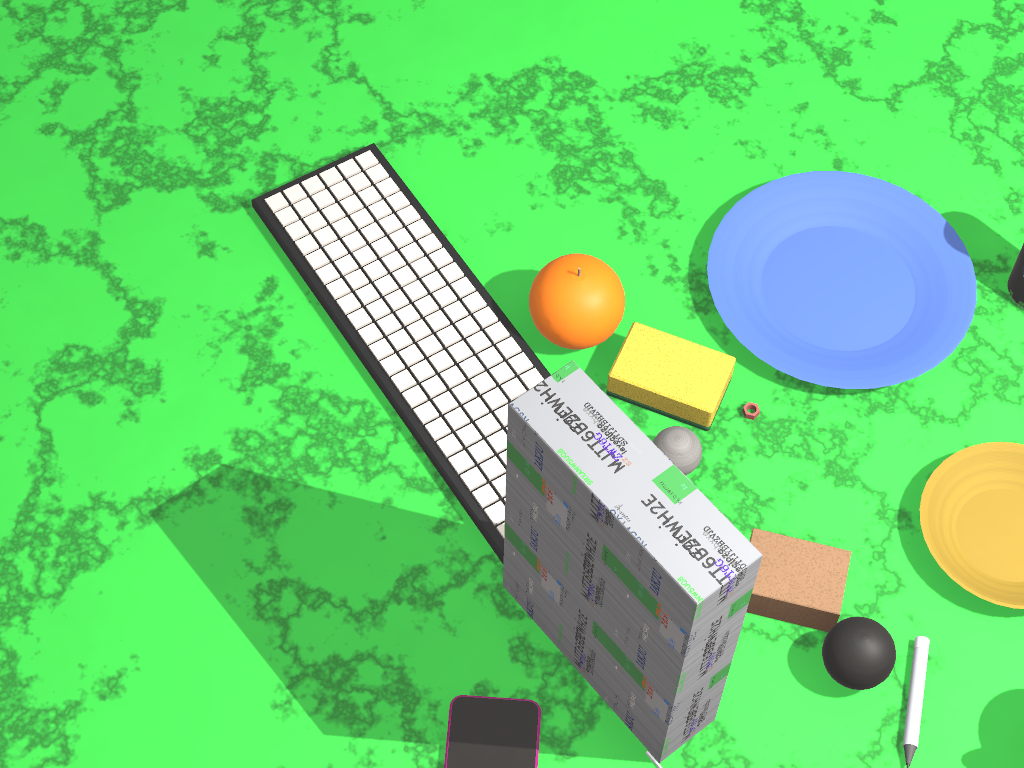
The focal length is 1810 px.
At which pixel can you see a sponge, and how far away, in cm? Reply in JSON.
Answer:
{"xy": [670, 376], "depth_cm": 154.4}

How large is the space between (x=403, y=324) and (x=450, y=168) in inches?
7.58

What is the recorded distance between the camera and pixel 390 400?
1.556m

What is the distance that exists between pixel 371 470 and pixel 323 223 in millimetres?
254

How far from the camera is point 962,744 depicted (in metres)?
1.405

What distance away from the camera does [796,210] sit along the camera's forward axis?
1.671m

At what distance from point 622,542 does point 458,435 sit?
13.83 inches

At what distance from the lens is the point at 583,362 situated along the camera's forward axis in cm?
159.0

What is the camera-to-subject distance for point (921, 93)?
1.765 m

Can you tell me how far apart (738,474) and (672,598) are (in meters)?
0.363

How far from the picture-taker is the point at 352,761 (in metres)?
1.389

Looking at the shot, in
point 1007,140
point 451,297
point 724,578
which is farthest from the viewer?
point 1007,140

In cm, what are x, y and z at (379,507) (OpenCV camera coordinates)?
(-11.0, 10.3, 150.9)

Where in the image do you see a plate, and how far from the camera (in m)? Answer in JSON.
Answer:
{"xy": [842, 279], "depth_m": 1.638}

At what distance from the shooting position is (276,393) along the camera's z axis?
1.567 metres

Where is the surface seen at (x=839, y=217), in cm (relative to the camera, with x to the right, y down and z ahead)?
(30.2, -15.4, 167.2)

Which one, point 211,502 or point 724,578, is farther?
point 211,502

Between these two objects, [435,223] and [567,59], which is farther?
[567,59]

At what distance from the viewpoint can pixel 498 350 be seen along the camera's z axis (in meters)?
1.578
